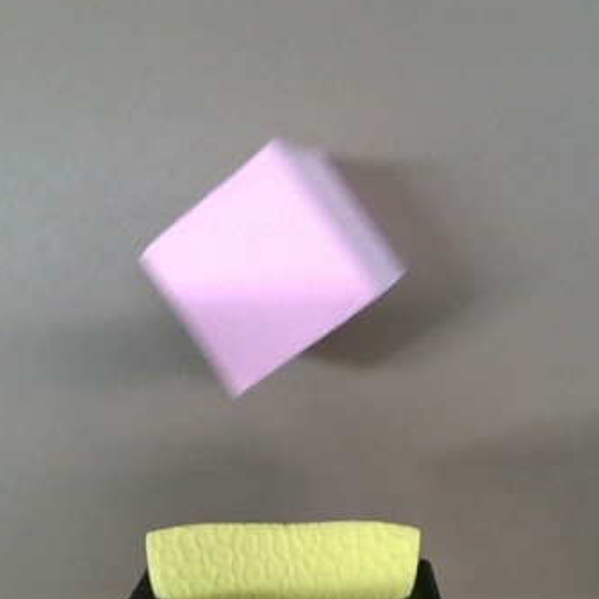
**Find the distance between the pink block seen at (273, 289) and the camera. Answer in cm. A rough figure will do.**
around 22 centimeters

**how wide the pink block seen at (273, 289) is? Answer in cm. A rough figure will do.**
around 6 centimeters

